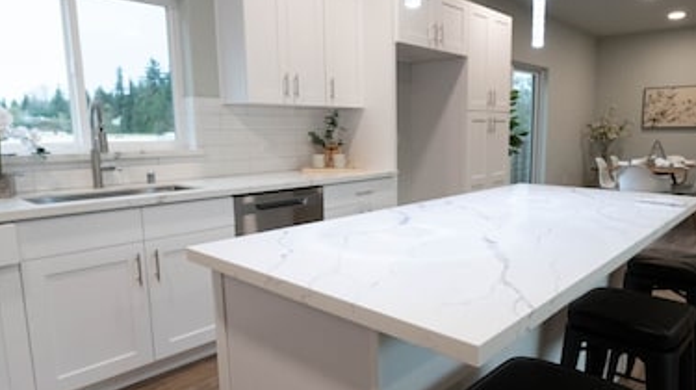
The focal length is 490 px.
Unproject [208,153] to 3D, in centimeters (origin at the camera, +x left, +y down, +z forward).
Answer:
(85, -26, 325)

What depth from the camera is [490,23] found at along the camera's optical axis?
167 inches

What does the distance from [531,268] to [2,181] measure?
244 cm

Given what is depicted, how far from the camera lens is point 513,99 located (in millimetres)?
5345

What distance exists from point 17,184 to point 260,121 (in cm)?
139

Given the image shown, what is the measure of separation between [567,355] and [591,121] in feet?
24.2

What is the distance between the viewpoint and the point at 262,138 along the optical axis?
3493 millimetres

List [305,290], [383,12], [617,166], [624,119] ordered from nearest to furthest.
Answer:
[305,290] < [383,12] < [617,166] < [624,119]

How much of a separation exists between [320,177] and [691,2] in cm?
544

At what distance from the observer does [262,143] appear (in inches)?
138

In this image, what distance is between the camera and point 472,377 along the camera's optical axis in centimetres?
131

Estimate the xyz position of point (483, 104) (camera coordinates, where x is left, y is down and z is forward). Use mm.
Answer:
(-1210, -790, 4197)

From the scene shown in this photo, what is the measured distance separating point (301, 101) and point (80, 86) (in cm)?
121

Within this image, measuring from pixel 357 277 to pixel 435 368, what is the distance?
307 millimetres

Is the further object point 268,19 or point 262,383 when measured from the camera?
point 268,19

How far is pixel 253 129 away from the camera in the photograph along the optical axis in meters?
3.44

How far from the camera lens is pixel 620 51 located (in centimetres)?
754

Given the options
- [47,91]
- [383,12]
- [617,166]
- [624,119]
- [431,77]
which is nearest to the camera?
[47,91]

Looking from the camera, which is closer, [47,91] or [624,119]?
[47,91]

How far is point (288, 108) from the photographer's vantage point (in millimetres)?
3600

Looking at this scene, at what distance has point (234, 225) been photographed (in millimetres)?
2739

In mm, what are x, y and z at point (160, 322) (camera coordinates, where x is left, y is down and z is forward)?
(888, 621, 2511)

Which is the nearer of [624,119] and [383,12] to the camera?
[383,12]
